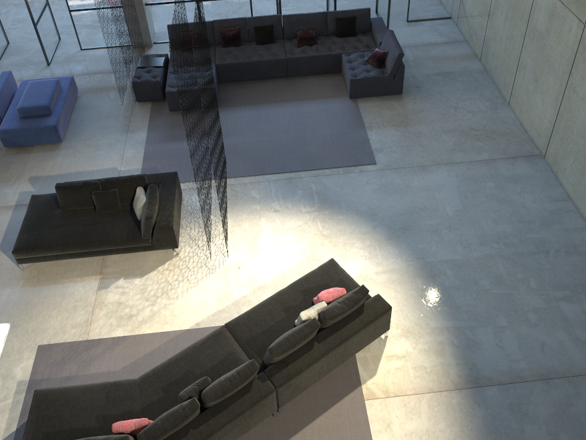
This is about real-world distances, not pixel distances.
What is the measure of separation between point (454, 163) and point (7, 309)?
6.47m

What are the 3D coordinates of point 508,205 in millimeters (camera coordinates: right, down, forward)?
(3012, -204, 8279)

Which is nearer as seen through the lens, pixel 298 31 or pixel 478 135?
pixel 478 135

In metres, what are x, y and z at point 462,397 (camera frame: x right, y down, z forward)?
(1.77, 1.83, 6.47)

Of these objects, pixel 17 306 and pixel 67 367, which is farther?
pixel 17 306

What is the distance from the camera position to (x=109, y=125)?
9902 millimetres

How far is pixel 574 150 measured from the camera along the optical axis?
26.2 ft

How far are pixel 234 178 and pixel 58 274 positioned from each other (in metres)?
2.77

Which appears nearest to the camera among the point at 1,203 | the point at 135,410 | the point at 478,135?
the point at 135,410

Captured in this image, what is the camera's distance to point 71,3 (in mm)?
10963

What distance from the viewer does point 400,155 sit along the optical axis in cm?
910

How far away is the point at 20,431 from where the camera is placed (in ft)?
21.0

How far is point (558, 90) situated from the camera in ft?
26.8

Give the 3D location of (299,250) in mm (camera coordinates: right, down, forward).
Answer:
(84, 385, 7892)

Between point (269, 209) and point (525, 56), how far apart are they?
4694 mm

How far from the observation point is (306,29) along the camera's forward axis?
35.3ft

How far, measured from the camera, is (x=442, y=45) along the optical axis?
1128cm

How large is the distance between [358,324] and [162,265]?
9.21 feet

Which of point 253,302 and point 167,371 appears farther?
point 253,302

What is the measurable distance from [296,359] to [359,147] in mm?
4088

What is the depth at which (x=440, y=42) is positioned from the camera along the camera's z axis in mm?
11354

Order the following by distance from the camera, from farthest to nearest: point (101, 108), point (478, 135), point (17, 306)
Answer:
1. point (101, 108)
2. point (478, 135)
3. point (17, 306)

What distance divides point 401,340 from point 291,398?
1461mm
